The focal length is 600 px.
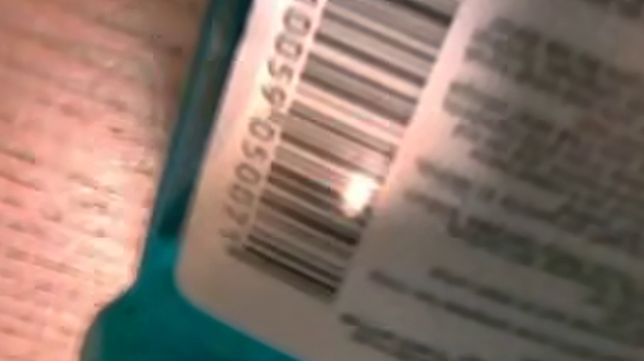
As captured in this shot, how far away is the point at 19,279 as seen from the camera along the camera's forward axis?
91 mm

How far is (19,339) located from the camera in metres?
0.095

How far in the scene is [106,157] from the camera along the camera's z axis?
83mm

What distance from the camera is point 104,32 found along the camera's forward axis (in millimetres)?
77

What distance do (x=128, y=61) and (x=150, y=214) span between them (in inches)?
0.82

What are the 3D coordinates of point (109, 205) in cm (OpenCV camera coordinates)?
(-2.9, 0.4, 8.5)

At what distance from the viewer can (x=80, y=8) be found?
0.076m

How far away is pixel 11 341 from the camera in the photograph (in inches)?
3.75

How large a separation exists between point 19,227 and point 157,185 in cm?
2.1

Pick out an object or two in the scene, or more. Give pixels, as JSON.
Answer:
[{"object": "teal bottle", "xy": [574, 197]}, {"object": "barcode", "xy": [336, 126]}]

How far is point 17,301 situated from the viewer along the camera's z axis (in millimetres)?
92

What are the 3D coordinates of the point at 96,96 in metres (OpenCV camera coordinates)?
(-0.028, -0.011, 0.080)

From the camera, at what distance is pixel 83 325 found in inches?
3.66
